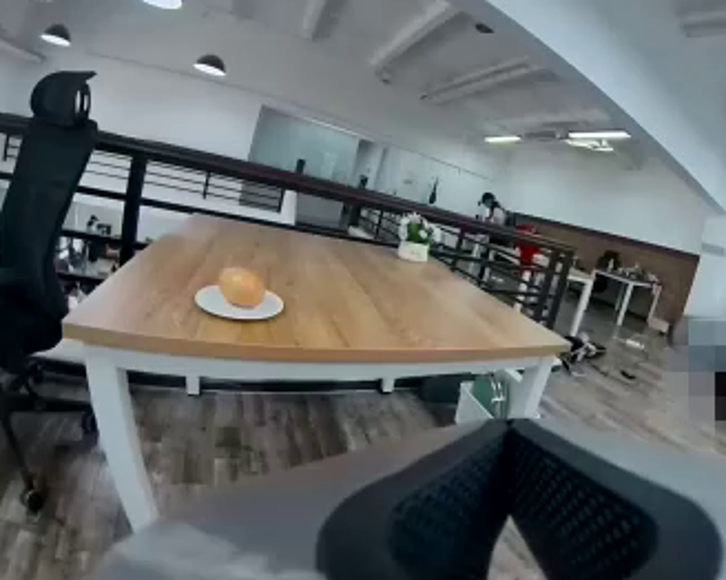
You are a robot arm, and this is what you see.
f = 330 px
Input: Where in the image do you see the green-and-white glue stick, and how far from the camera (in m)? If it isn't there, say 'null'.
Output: null
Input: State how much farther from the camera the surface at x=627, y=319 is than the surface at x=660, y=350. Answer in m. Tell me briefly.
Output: By about 1.14 meters.
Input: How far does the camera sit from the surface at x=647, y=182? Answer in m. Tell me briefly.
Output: 3.95 meters.
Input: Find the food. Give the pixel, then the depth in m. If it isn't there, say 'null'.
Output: x=240, y=286, 0.60 meters
